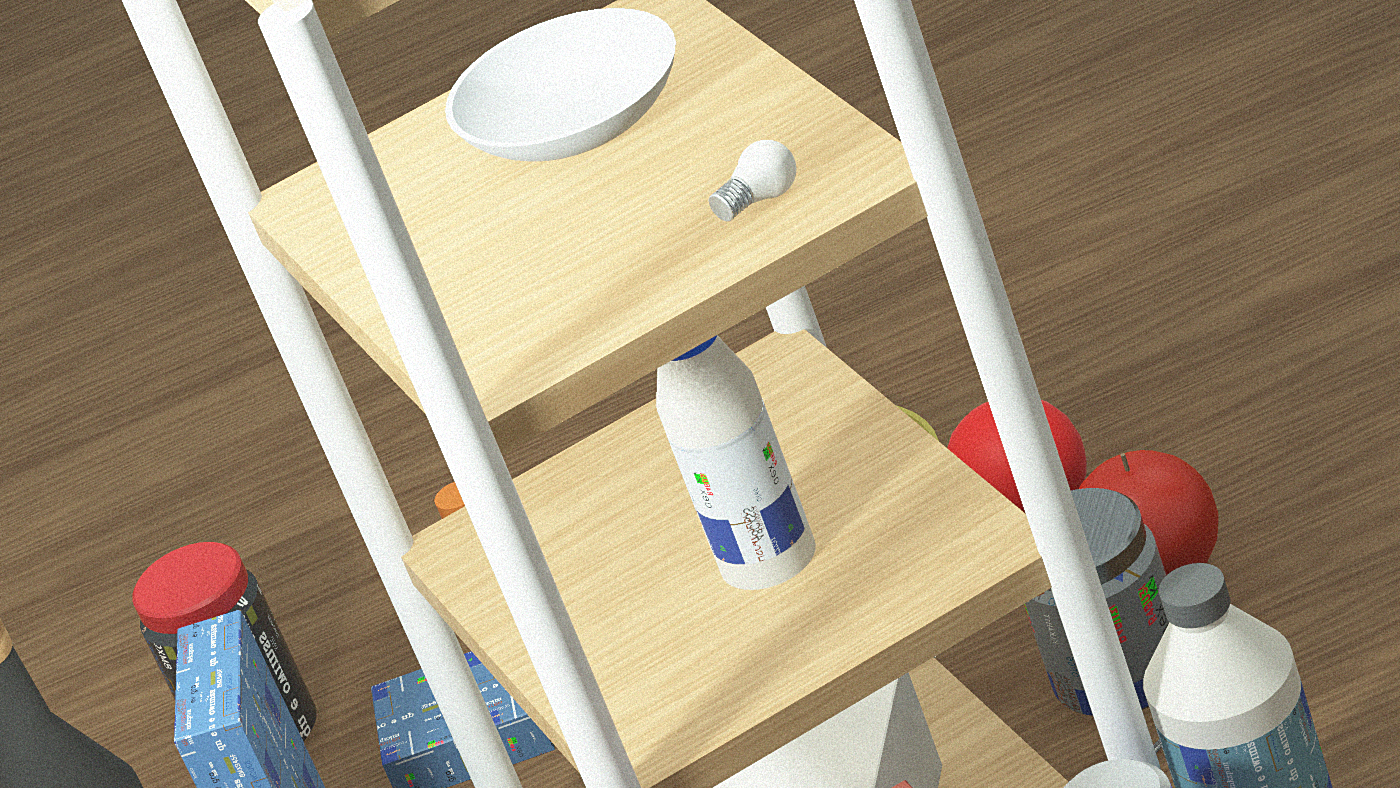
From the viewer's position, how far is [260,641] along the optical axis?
7.322ft

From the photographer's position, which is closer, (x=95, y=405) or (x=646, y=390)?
(x=646, y=390)

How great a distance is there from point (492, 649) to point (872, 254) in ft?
2.133

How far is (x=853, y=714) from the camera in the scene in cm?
200.3

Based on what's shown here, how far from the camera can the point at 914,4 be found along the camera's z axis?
272.0cm

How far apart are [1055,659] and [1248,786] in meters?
0.194

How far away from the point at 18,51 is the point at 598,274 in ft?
4.640

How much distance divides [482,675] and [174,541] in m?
0.325

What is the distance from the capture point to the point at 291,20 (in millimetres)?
1562

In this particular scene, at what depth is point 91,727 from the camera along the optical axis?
2.350m

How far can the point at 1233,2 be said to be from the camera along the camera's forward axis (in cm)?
260.0

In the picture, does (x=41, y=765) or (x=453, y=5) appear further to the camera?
(x=453, y=5)

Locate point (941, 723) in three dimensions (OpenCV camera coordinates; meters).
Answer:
(0.121, 0.165, 2.095)

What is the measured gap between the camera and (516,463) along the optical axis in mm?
2432

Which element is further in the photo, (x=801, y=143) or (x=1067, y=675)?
(x=1067, y=675)

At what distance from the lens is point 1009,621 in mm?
2173

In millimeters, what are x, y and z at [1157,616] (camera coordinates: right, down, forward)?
(226, 110, 2059)
